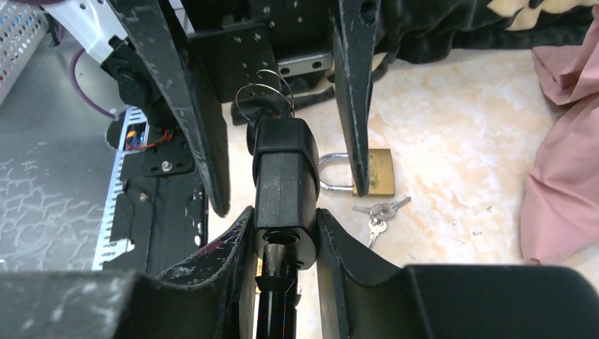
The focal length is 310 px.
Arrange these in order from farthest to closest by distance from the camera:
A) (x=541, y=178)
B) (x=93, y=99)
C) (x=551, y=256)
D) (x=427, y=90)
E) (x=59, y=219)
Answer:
(x=93, y=99), (x=427, y=90), (x=59, y=219), (x=541, y=178), (x=551, y=256)

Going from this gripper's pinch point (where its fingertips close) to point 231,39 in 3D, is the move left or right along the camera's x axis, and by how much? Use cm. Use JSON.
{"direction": "left", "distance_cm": 3.1}

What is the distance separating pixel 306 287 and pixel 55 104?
506 mm

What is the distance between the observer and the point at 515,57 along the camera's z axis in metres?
0.485

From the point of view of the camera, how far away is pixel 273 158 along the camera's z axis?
0.380 feet

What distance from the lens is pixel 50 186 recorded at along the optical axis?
0.415 m

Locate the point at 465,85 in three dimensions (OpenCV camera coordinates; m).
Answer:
(0.252, -0.132, 0.462)

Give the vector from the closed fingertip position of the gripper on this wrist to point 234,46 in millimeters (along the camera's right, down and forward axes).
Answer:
(-30, -85, 9)

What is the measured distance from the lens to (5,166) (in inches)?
17.26

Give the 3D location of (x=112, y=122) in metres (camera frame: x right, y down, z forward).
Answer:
(-0.292, -0.077, 0.472)

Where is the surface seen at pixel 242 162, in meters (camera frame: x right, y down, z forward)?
(-0.078, -0.012, 0.421)

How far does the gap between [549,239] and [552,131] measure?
163 mm

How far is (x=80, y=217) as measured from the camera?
0.387 meters

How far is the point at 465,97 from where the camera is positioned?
44.9 cm

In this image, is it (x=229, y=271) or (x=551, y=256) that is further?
(x=551, y=256)

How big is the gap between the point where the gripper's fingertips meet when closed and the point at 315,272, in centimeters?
21.1

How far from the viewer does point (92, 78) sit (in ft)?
1.740

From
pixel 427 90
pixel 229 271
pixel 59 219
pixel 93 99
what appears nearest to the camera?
pixel 229 271

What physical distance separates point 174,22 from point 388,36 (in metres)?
0.384

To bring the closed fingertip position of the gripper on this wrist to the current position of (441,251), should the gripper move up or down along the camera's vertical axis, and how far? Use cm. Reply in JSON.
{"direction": "down", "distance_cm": 6.8}

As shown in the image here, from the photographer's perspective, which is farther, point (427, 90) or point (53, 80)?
point (53, 80)

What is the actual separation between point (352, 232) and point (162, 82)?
0.914 ft

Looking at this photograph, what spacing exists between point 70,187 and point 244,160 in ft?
0.783

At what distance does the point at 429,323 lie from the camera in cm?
3.2

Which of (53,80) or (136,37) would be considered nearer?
(136,37)

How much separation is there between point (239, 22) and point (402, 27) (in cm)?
34.6

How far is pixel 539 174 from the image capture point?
338 mm
